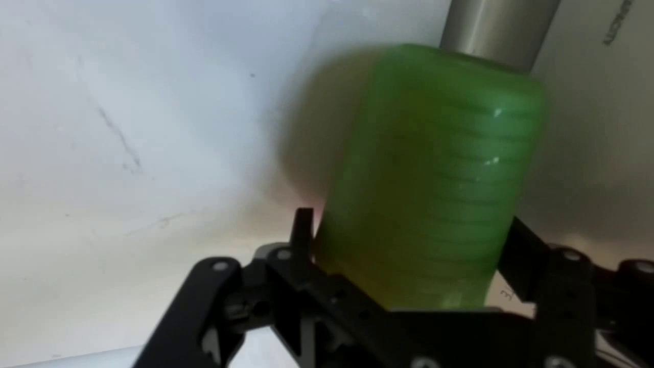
Operator: Depth of the ribbed green plastic cup @ (x=439, y=174) from the viewer?
Robot: About 0.118 metres.
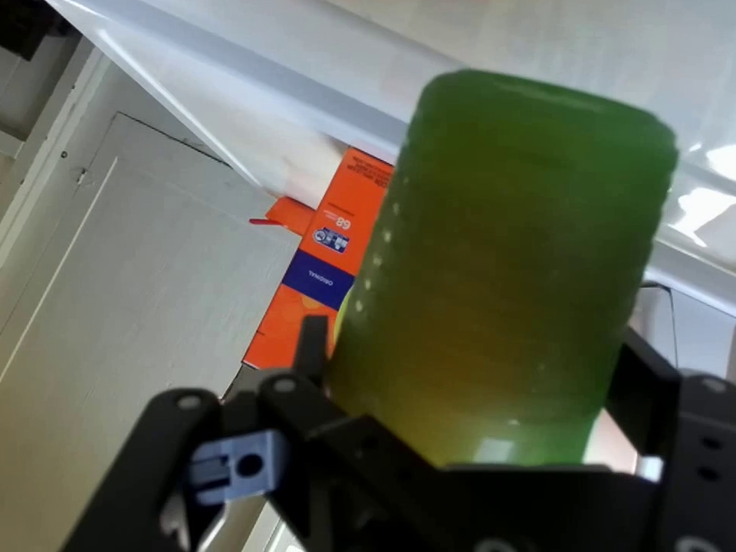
Operator: Depth of point (x=247, y=326) from the viewer?
Robot: About 1.397 metres.
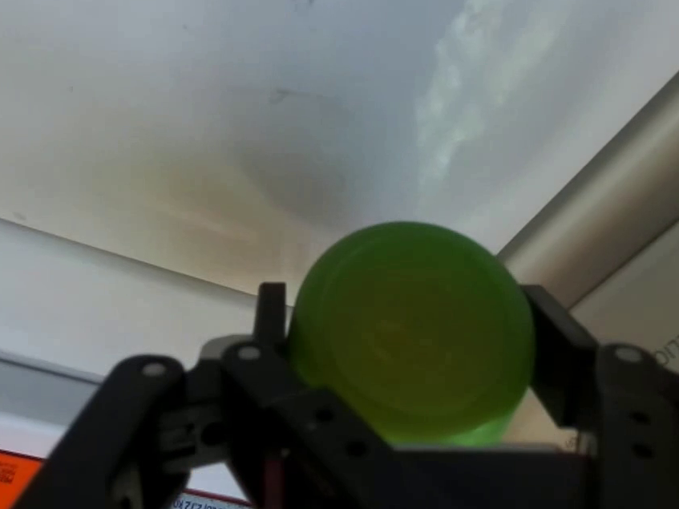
Operator: Depth of point (x=126, y=422) from the viewer?
Robot: About 0.096 metres.
